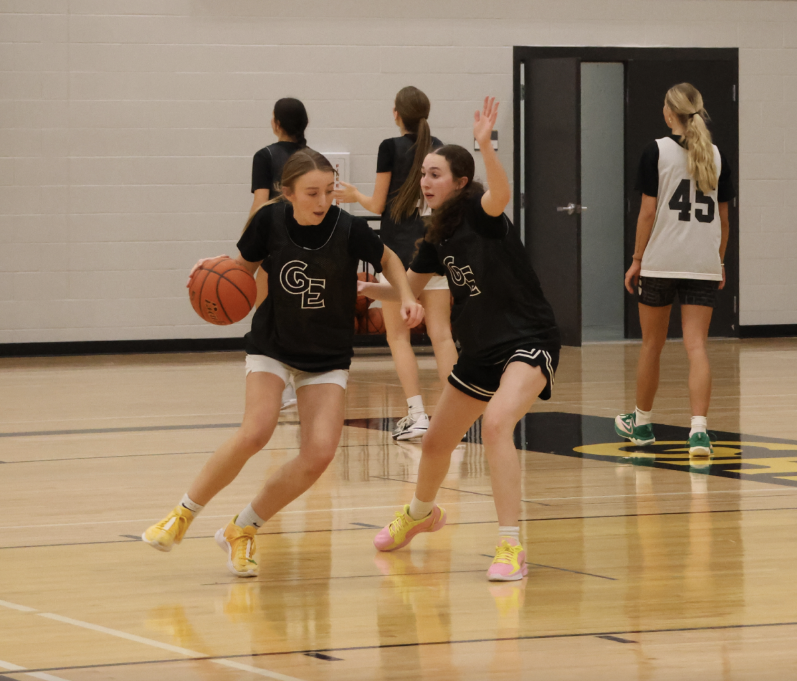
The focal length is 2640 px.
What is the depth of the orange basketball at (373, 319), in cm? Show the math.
Edge pixels: (357, 320), (384, 320)
Real size ≈ 22.0 cm
Size in the image = 384 - 357 = 27 px
Depth = focal length * real size / size in the image = 2640 * 22.0 / 27 = 2151.1 cm
